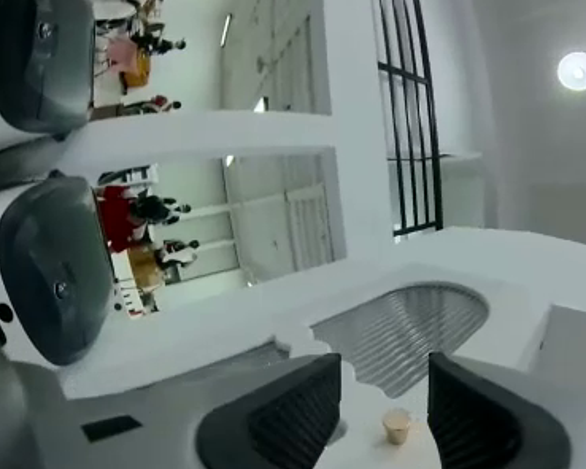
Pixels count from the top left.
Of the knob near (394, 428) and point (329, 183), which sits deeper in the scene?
point (329, 183)
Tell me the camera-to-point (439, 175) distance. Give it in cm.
205
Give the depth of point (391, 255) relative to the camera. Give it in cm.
148
